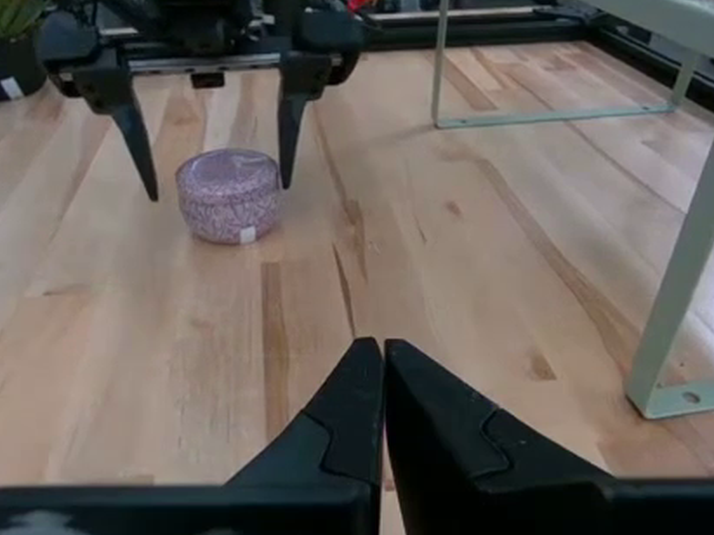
Edge to edge, the squat purple patterned holder spans 6 cm.
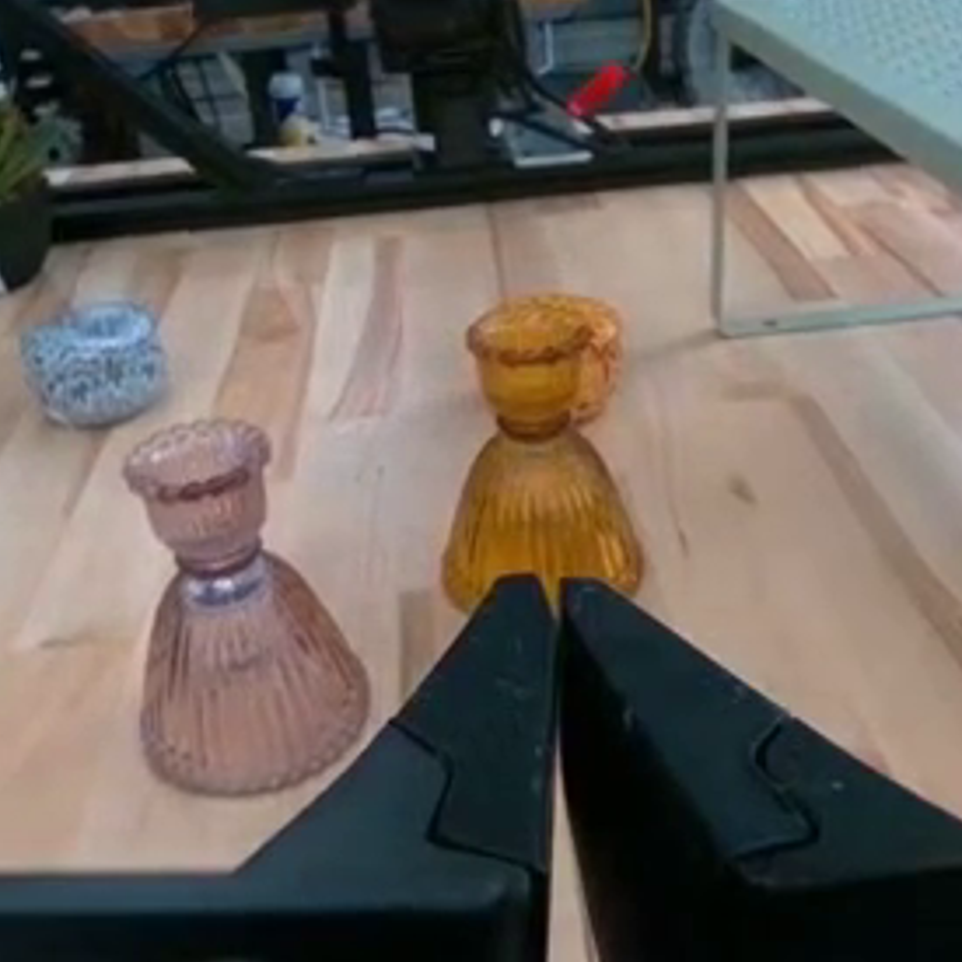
Edge to edge, the squat blue patterned holder spans 6 cm.
